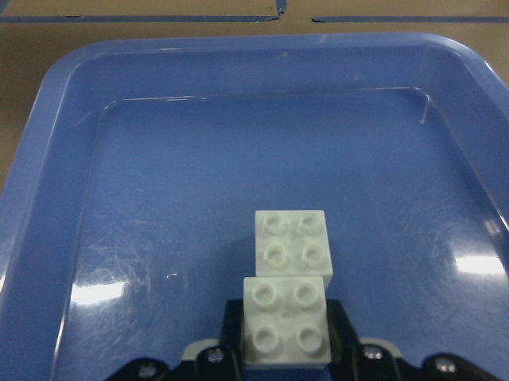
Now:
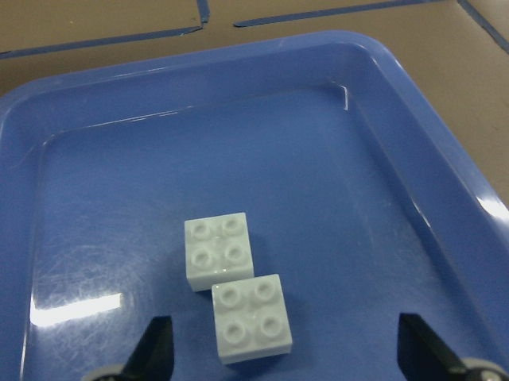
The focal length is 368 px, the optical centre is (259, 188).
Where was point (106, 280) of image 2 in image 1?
[160, 262]
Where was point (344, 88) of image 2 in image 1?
[427, 96]
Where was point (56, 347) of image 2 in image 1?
[98, 327]
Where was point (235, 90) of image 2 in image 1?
[311, 82]
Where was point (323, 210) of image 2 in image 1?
[403, 222]
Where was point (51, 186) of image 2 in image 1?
[107, 153]
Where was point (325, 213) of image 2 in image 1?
[405, 225]
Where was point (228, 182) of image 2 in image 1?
[298, 177]
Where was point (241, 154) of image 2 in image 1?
[313, 149]
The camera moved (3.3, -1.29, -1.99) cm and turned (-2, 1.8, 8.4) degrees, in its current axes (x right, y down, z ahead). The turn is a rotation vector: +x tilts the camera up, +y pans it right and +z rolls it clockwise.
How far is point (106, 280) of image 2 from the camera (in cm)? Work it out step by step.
In image 1: (160, 262)
Lens distortion: small
Corrected for the turn = (160, 262) rotated by (2, -1.8, -8.4) degrees = (159, 264)
Parallax in x = 159 − 106 = 53 px
Pixels from centre = 159 − 259 = -100 px
Depth = (focal length × move right − pixels from centre × move ahead) ÷ parallax = (368 × 3.3 − (-100) × (-1.99)) ÷ 53 = (1214.4 − 199) ÷ 53 = 1015.4 ÷ 53 = 19.2 cm
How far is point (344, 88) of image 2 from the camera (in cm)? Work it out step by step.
In image 1: (427, 96)
Lens distortion: small
Corrected for the turn = (427, 96) rotated by (2, -1.8, -8.4) degrees = (399, 61)
Parallax in x = 399 − 344 = 55 px
Pixels from centre = 399 − 259 = 140 px
Depth = (focal length × move right − pixels from centre × move ahead) ÷ parallax = (368 × 3.3 − 140 × (-1.99)) ÷ 55 = (1214.4 − (-278.6)) ÷ 55 = 1493 ÷ 55 = 27.1 cm
